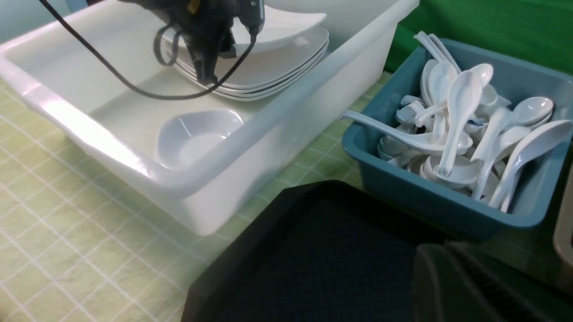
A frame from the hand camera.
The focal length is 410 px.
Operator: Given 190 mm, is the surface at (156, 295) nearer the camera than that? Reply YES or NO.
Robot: NO.
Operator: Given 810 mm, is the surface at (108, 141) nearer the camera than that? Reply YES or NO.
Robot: YES.
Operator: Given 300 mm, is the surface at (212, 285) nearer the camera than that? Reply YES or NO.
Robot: NO.
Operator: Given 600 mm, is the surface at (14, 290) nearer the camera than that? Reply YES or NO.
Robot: YES.
